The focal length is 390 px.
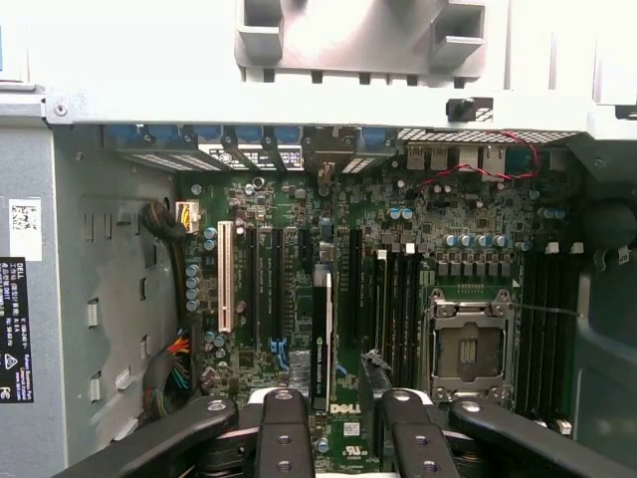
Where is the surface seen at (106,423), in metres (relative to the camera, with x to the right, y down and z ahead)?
(-0.113, 0.097, 0.208)

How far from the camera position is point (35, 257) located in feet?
0.542

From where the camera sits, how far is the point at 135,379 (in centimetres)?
24.4

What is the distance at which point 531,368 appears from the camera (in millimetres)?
324

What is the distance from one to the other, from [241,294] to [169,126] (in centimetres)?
16.1

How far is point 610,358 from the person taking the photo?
0.949 feet

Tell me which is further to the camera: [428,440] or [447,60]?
[447,60]

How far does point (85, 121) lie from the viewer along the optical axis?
6.20 inches

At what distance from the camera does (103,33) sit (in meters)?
0.311

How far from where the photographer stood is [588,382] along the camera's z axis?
1.022ft

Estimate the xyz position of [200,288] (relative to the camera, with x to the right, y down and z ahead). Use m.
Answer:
(-0.094, 0.036, 0.313)

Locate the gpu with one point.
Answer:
[322,333]

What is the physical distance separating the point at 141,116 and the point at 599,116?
0.200 metres

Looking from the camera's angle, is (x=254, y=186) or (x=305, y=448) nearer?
(x=305, y=448)

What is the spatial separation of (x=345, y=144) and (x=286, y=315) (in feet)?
0.544

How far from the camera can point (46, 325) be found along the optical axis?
0.550 ft

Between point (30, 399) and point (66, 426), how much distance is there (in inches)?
0.76

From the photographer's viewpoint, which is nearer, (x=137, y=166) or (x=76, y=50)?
(x=137, y=166)
